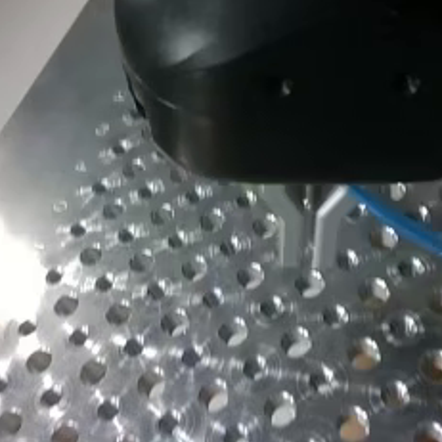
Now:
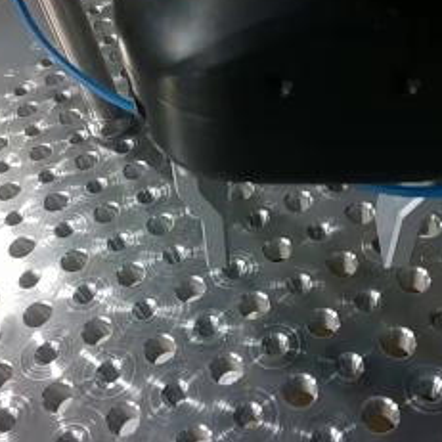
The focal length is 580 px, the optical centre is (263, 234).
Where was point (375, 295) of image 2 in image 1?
out of view
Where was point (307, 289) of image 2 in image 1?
out of view
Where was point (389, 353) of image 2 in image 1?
out of view
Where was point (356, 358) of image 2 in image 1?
out of view
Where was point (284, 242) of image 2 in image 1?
out of view
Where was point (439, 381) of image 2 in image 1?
out of view
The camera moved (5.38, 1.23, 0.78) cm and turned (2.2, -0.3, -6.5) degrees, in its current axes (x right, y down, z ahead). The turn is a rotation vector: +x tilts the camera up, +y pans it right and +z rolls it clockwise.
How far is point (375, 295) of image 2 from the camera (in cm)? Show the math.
Match in image 1: out of view, so can't triangulate
Depth by eye ≈ 16.0 cm
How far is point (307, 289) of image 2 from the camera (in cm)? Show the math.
Match in image 1: out of view, so can't triangulate
Depth by eye ≈ 16.5 cm
